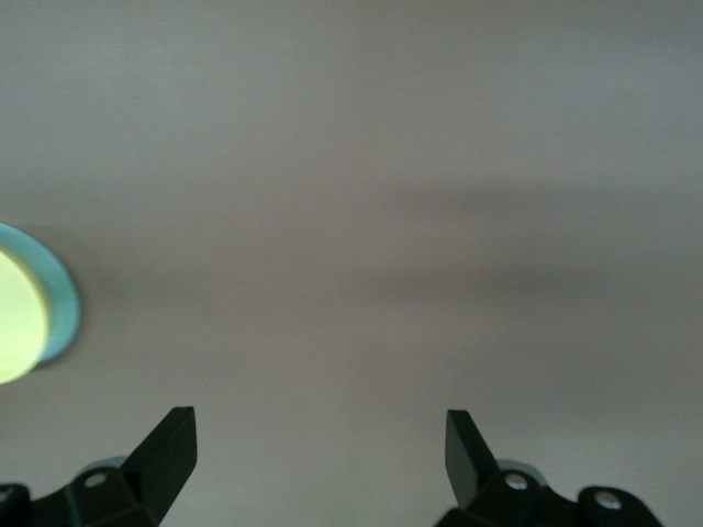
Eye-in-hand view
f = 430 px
Relative to the jaws, the side-to-side position of the yellow plate near 23,304 is 32.9 centimeters left.
Only counting the approach direction, the yellow plate near 23,304 is forward of the fingertip plane by 27.5 centimeters.
